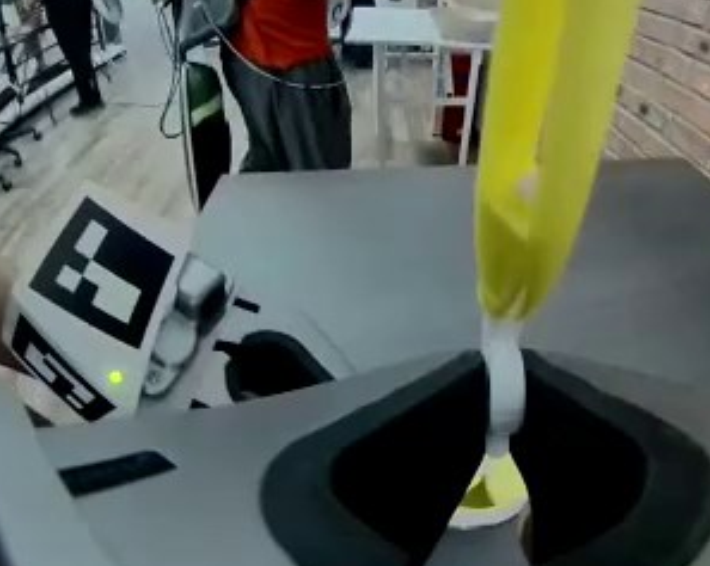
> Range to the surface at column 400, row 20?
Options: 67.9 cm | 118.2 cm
118.2 cm
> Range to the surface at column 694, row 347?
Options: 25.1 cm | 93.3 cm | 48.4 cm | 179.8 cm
25.1 cm
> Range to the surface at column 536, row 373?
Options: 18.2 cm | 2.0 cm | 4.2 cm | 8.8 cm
8.8 cm
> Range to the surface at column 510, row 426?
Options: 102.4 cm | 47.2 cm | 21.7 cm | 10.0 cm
10.0 cm
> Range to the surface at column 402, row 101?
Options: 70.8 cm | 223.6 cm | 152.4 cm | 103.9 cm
223.6 cm
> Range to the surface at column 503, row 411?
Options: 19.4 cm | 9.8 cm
9.8 cm
